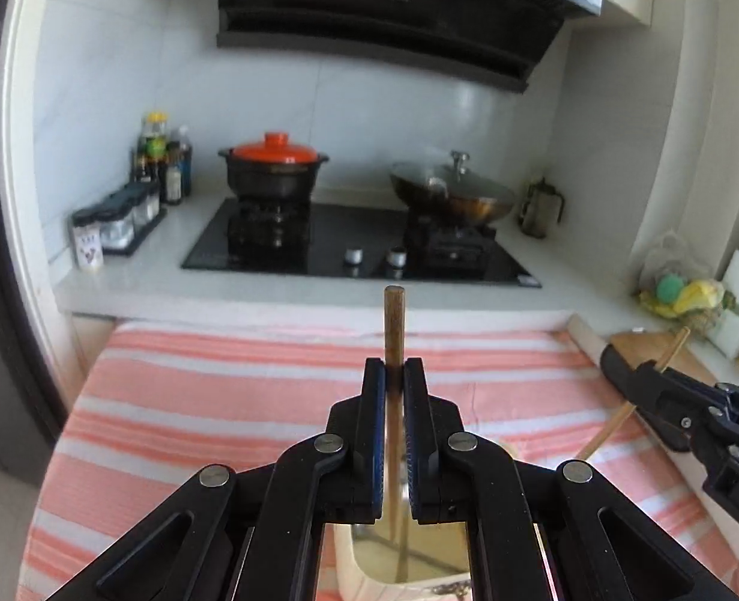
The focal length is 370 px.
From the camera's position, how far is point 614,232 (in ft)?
2.690

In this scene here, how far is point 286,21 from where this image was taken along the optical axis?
0.720 metres

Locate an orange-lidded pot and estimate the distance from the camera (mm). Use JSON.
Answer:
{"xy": [273, 166], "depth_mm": 687}

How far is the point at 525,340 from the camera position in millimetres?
675

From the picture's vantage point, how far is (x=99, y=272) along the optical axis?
56.2cm

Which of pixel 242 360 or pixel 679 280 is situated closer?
pixel 242 360

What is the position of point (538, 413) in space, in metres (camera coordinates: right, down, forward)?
(0.258, 0.179, 0.513)

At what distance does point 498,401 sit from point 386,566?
317 millimetres

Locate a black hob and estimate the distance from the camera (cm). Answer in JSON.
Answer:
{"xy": [334, 243], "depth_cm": 80.3}

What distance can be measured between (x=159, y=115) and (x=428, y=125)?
0.779 meters

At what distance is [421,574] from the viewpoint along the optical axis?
11.44 inches

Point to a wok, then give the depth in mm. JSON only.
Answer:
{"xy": [453, 192], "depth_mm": 725}

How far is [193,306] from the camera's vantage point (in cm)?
55.7

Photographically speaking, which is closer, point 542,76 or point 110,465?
point 110,465

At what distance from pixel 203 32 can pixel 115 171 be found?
0.468m

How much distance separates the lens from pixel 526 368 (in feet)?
1.992

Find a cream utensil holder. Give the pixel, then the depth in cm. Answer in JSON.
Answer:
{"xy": [360, 576], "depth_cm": 20.5}

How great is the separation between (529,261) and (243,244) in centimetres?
70.4

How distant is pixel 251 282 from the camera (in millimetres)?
622

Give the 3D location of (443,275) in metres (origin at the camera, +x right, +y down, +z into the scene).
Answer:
(0.154, -0.051, 0.757)

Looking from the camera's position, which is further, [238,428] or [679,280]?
[679,280]

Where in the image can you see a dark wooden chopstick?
[394, 324]
